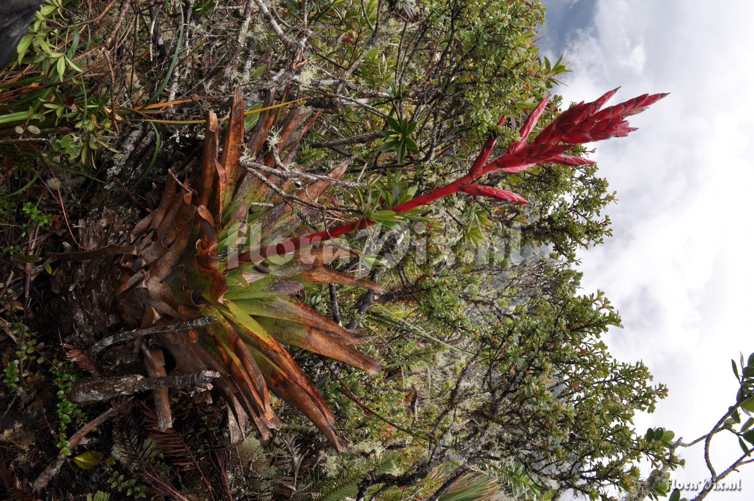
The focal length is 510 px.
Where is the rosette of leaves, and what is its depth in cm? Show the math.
Location: (230, 286)
Endpoints: (209, 114), (269, 437)
Apparent size = sqrt((269 - 209)**2 + (437 - 114)**2) = 329 px
Real size ~ 56.7 cm
Distance = focal length * real size / apparent size = 510 * 56.7 / 329 = 87.9 cm
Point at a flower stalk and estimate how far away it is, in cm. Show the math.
Location: (512, 160)
Endpoints: (240, 259), (666, 93)
Apparent size = sqrt((666 - 240)**2 + (259 - 93)**2) = 457 px
Real size ~ 61.6 cm
Distance = focal length * real size / apparent size = 510 * 61.6 / 457 = 68.7 cm
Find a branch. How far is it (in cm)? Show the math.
Location: (136, 385)
Endpoints: (71, 391), (219, 376)
Apparent size = sqrt((219 - 71)**2 + (391 - 376)**2) = 149 px
Real size ~ 24.6 cm
Distance = focal length * real size / apparent size = 510 * 24.6 / 149 = 84.2 cm
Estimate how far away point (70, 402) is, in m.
0.90
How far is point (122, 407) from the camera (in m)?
0.93
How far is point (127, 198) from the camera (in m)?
1.03
